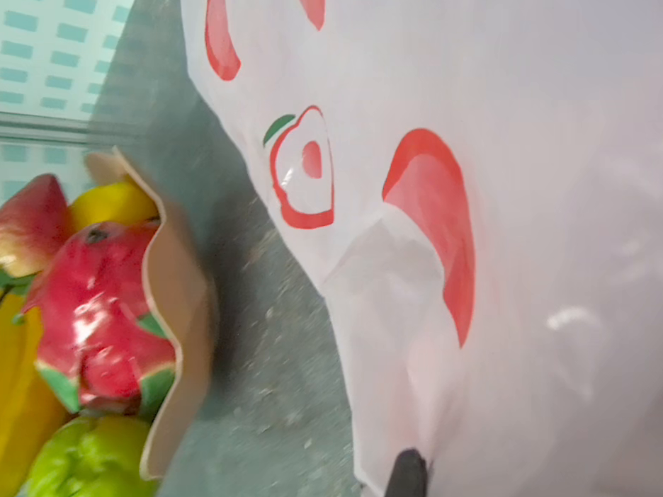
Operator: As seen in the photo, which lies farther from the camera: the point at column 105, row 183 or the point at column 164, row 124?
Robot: The point at column 164, row 124 is farther.
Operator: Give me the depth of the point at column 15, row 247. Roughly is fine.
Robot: Somewhere near 352 mm.
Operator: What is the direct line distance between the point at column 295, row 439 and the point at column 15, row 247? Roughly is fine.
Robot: Just about 212 mm.
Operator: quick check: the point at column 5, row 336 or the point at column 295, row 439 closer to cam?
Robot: The closer one is the point at column 295, row 439.
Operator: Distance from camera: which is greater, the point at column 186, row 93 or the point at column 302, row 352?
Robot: It's the point at column 186, row 93.
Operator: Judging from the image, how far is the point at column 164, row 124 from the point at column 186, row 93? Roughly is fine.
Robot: Approximately 69 mm.
